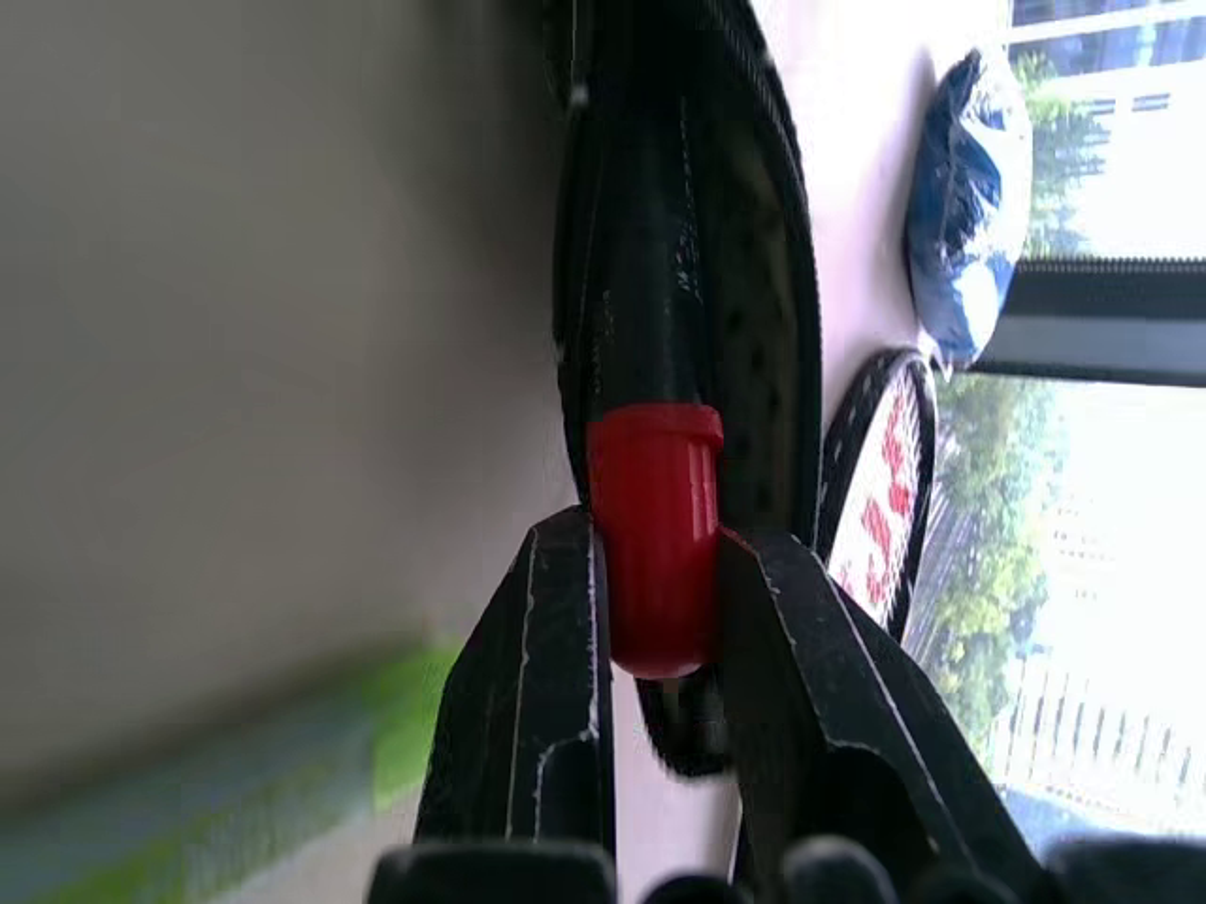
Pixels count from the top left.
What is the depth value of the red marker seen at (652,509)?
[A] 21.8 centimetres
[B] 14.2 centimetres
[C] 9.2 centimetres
[C] 9.2 centimetres
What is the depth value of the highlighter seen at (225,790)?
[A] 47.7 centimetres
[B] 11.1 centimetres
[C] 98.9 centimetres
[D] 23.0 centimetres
[B] 11.1 centimetres
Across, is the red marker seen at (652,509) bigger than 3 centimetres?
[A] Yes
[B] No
[B] No
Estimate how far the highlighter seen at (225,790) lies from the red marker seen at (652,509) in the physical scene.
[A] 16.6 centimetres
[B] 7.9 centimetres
[B] 7.9 centimetres
